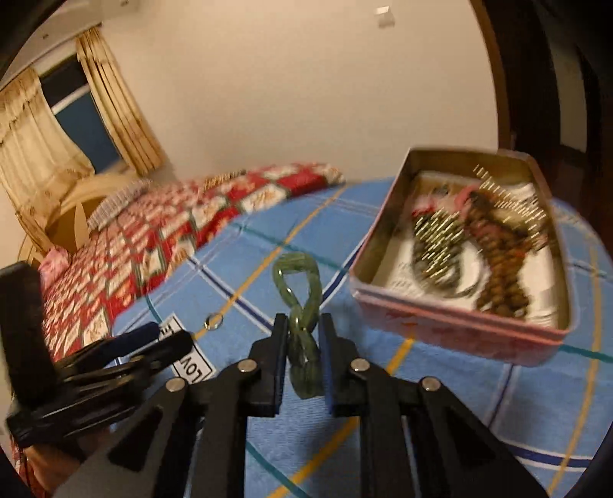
Which is closer to the camera if you compare pixel <327, 112> and pixel <103, 267>?
Answer:
pixel <103, 267>
Please compare pixel <369, 381> and pixel <412, 326> and say which is nearer to the camera.
Answer:
pixel <369, 381>
Quick one: pixel <223, 259> or pixel <372, 305>, which is farther out from the camera?
Answer:
pixel <223, 259>
What depth would a depth sensor at the camera report for pixel <446, 212> in centimetres? Digits only.
Answer:
19.5
What is the Euclidean distance between pixel <412, 326> and pixel <223, 259> in centimetres? Digits only.
Answer:
21.4
